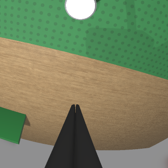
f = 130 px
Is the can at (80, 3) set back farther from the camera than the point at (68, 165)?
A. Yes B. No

A.

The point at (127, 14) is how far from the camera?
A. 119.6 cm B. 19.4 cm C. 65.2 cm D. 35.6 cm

D.

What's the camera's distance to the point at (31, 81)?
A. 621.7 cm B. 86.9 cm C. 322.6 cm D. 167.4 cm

D.

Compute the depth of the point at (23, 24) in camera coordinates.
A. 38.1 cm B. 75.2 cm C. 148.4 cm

A.

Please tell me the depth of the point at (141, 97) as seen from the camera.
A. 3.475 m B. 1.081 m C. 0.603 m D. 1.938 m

D.

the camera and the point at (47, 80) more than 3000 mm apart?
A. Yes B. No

B.

